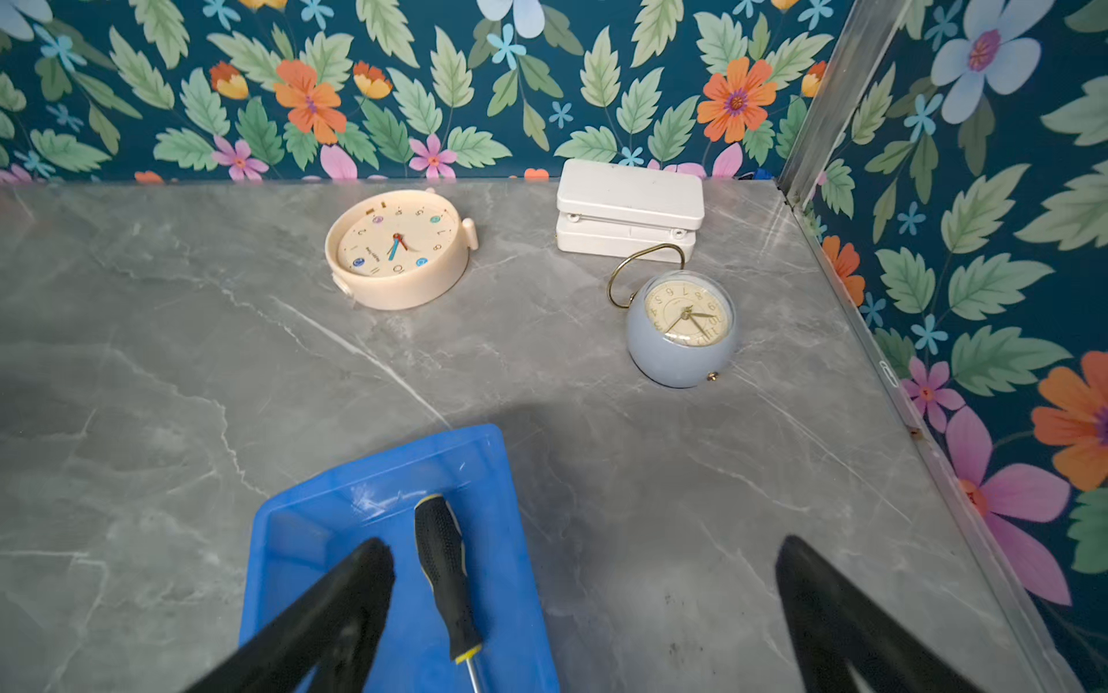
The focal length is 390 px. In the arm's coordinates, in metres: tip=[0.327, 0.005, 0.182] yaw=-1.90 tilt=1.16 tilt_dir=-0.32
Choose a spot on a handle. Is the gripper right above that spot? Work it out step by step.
Handle: pixel (440, 547)
Where the gripper would land: (582, 626)
Offset right in the image ≈ -0.080 m
Offset up in the image ≈ 0.034 m
Image right, in the arm's axes = (cos(yaw), sin(yaw)) = (cos(-1.90), sin(-1.90)) = (-0.323, -0.946)
Image up, in the arm's axes = (-sin(yaw), cos(yaw)) = (0.946, -0.323)
Move = offset right × image right + offset up × image up = -0.080 × (-0.323, -0.946) + 0.034 × (0.946, -0.323) = (0.058, 0.065) m
Goal = tip + move = (0.327, 0.005) + (0.058, 0.065) = (0.385, 0.070) m
Length of the move = √(0.058² + 0.065²) = 0.087 m
Lined up (within 0.02 m)? 0.087 ≥ 0.02, so no
